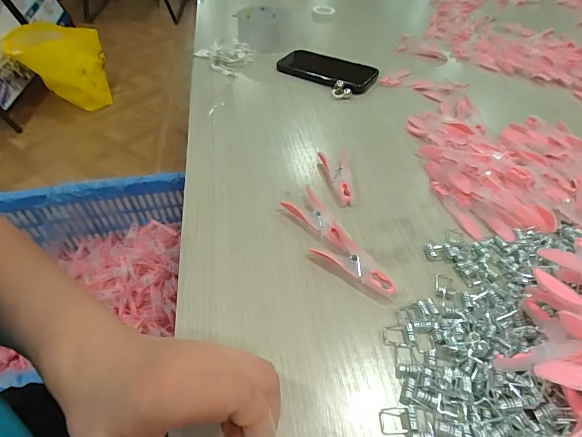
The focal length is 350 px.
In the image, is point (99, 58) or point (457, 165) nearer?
point (457, 165)

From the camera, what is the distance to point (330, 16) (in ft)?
2.195

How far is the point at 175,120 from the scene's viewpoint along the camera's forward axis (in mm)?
1404

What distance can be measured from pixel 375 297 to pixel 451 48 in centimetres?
54.1

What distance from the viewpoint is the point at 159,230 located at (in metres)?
0.916

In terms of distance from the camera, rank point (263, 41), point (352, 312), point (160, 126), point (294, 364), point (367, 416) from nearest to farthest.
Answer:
1. point (367, 416)
2. point (294, 364)
3. point (352, 312)
4. point (263, 41)
5. point (160, 126)

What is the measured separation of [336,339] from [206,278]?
0.384ft

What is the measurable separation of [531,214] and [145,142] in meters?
1.442

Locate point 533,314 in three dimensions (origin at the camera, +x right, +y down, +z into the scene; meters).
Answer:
(0.177, 0.070, 0.246)

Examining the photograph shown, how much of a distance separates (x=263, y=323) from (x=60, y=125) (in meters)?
1.660

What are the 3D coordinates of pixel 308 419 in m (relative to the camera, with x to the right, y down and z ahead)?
(0.012, 0.126, 0.222)

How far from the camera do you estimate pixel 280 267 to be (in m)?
0.304

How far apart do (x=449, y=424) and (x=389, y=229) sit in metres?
0.166

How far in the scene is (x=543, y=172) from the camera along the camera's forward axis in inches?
14.68

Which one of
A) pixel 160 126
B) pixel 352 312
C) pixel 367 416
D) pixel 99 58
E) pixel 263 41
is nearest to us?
pixel 367 416

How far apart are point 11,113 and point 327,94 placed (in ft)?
5.234

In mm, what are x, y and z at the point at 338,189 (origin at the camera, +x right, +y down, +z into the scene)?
(49, -29, 353)

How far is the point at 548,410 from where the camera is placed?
0.204 meters

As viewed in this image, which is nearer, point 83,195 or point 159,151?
point 83,195

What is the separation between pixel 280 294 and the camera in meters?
0.290

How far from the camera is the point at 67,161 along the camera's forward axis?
59.70 inches

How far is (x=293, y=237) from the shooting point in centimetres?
32.6

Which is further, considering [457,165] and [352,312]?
[457,165]
